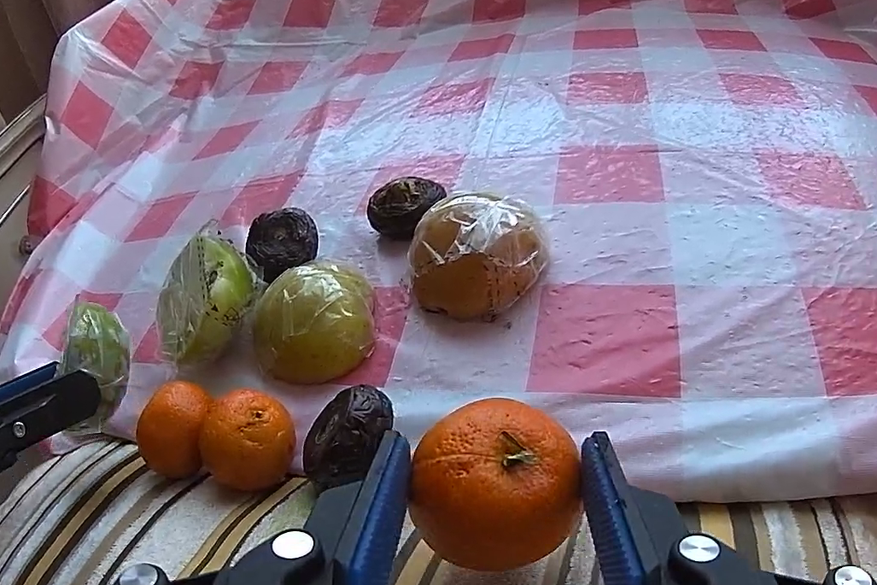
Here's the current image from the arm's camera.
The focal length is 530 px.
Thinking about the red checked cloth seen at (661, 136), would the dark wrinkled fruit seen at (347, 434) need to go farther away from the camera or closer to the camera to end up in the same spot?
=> farther
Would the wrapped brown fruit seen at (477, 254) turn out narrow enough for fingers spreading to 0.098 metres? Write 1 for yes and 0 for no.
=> 1
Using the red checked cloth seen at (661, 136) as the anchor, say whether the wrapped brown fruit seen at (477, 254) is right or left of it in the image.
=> left
